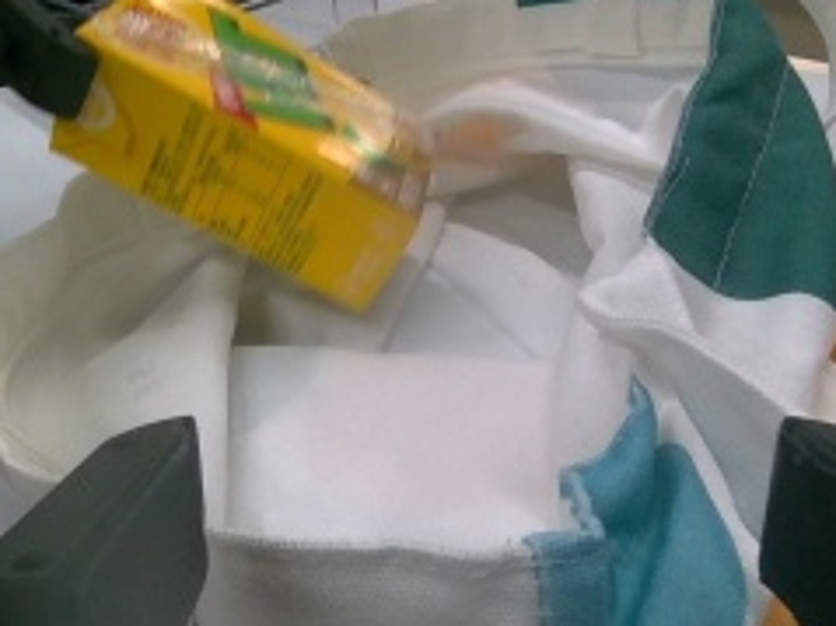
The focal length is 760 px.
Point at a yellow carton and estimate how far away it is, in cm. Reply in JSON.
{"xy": [229, 124], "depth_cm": 22.4}
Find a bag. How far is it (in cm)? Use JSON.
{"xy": [491, 624], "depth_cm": 10.8}
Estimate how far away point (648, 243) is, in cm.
18.2
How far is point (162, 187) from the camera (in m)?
0.235
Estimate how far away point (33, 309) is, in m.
0.254
